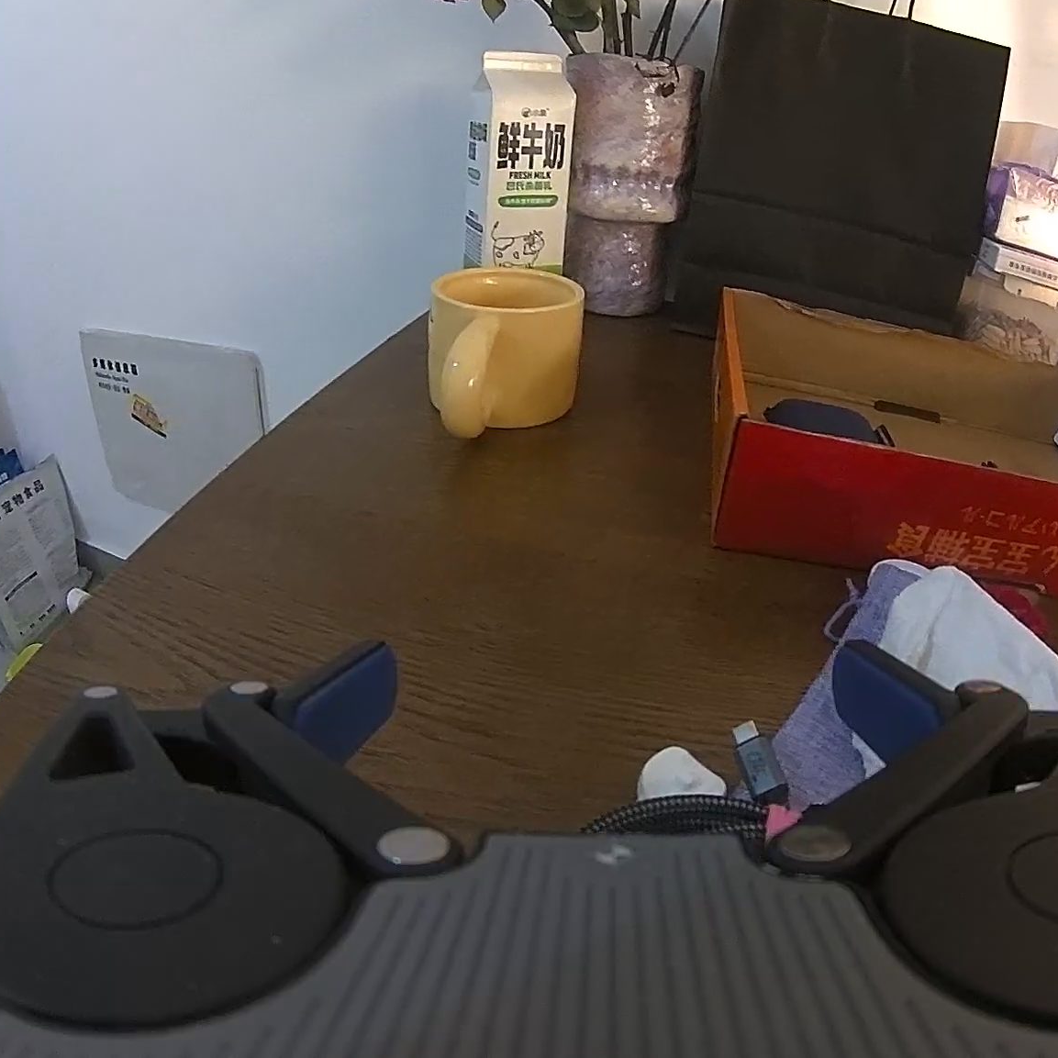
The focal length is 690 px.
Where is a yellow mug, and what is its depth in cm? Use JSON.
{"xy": [501, 327], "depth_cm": 37.3}
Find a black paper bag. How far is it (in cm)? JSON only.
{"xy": [848, 128], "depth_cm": 50.5}
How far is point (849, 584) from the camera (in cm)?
30.5
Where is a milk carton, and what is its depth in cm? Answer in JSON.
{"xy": [521, 124], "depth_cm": 49.5}
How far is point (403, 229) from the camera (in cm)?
73.2
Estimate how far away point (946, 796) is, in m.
0.07
